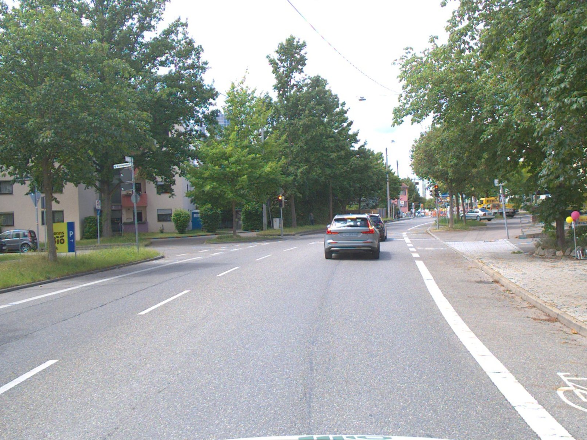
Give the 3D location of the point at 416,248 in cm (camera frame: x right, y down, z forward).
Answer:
(514, 114, 2456)

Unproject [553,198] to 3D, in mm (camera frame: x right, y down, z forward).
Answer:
(8424, -675, 18919)

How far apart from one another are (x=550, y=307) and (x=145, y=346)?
648 cm

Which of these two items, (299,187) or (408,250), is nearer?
(408,250)

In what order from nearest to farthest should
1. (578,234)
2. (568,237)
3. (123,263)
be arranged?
(578,234)
(568,237)
(123,263)

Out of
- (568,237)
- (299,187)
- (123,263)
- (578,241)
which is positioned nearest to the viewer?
(578,241)

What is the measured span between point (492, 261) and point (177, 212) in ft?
145

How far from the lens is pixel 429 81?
61.6ft

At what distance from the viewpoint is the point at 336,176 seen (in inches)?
2605

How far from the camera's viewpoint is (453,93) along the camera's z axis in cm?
1968

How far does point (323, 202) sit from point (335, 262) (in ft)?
191

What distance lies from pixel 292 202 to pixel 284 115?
313 inches

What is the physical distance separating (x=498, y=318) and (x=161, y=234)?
5104 cm

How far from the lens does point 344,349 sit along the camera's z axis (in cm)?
670

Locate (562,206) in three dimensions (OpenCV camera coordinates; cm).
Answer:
(862, -41, 1867)

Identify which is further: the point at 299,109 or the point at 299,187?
the point at 299,187

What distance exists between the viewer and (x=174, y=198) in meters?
60.8

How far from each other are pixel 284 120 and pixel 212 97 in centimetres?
1462

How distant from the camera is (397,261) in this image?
1878cm

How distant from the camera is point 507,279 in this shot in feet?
43.2

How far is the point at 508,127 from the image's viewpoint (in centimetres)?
1814

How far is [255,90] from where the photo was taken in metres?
44.2

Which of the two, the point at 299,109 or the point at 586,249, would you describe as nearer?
the point at 586,249
